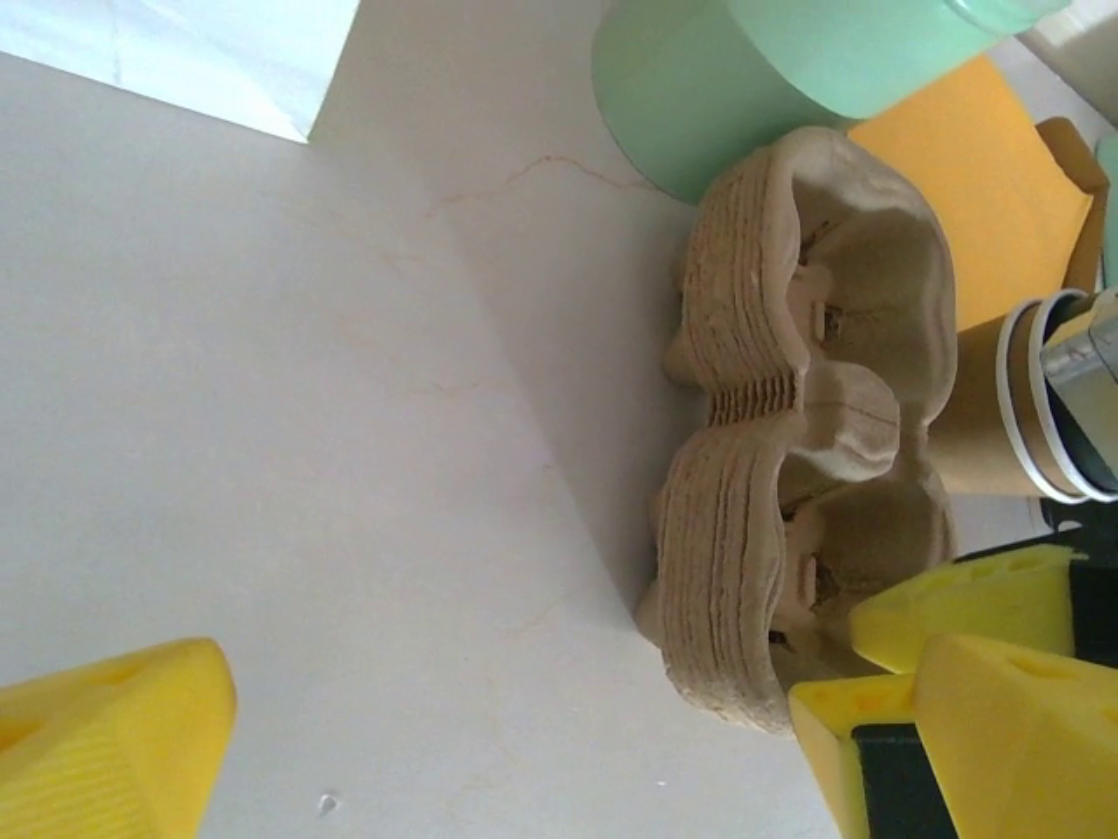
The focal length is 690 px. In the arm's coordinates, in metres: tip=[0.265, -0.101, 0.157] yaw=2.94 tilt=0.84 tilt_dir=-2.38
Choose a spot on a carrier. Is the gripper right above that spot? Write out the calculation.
Carrier: at (786, 437)
Going straight down, the gripper lands at: (324, 615)
Error right in the image: about 0.116 m
Error up in the image: about 0.052 m
Image right, in the arm's axes = (cos(yaw), sin(yaw)) = (cos(2.94), sin(2.94)) = (-0.980, 0.200)
Image up, in the arm's axes = (-sin(yaw), cos(yaw)) = (-0.200, -0.980)
Move = error right * image right + error up * image up = 0.116 * (-0.980, 0.200) + 0.052 * (-0.200, -0.980) = (-0.124, -0.028) m
Goal = tip + move = (0.265, -0.101) + (-0.124, -0.028) = (0.141, -0.129) m
Distance to move = sqrt((-0.124)^2 + (-0.028)^2) = 0.127 m
Lined up (within 0.02 m)? 0.127 >= 0.02, so no
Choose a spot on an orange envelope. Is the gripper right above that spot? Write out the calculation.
Orange envelope: at (979, 175)
Going straight down, the gripper lands at: (324, 615)
Error right in the image: about 0.334 m
Error up in the image: about 0.228 m
Image right, in the arm's axes = (cos(yaw), sin(yaw)) = (cos(2.94), sin(2.94)) = (-0.980, 0.200)
Image up, in the arm's axes = (-sin(yaw), cos(yaw)) = (-0.200, -0.980)
Move = error right * image right + error up * image up = 0.334 * (-0.980, 0.200) + 0.228 * (-0.200, -0.980) = (-0.373, -0.157) m
Goal = tip + move = (0.265, -0.101) + (-0.373, -0.157) = (-0.108, -0.258) m
Distance to move = sqrt((-0.373)^2 + (-0.157)^2) = 0.405 m
Lined up (within 0.02 m)? 0.405 >= 0.02, so no
